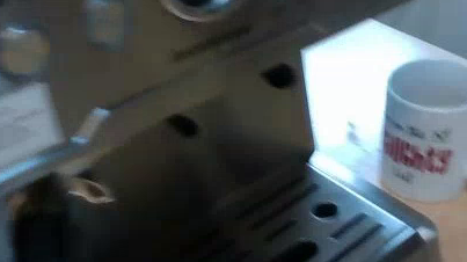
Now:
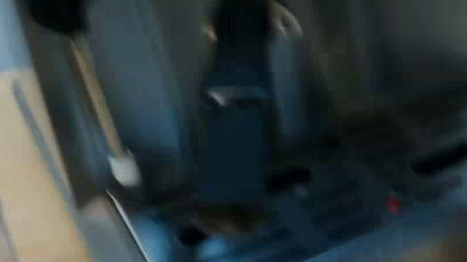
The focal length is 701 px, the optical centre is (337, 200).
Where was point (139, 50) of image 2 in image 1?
out of view
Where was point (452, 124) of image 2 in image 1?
[285, 224]
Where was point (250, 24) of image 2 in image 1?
[47, 241]
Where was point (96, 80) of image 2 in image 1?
out of view
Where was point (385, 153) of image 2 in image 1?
out of view
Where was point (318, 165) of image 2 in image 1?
out of view
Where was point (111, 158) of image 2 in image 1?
out of view
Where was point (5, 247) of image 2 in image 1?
out of view
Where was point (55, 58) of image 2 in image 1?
out of view
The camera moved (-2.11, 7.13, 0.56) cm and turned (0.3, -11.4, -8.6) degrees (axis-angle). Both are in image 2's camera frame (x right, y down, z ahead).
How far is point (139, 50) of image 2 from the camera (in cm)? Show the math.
Match in image 1: out of view, so can't triangulate
Depth by eye ≈ 36.4 cm
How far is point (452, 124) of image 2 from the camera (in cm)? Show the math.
Match in image 1: (285, 224)
Lens distortion: small
Without the rotation = (285, 224) rotated by (-0.3, 11.4, 8.6) degrees = (421, 230)
Parallax in y = 230 - 124 = 106 px
Pixels from centre = 230 - 200 = 30 px
Depth = (focal length · move down - pixels from centre · move ahead) / parallax = (701 · 7.13 - 30 · 0.56) / 106 = (4998.13 - 16.8) / 106 = 4981.33 / 106 = 47.0 cm
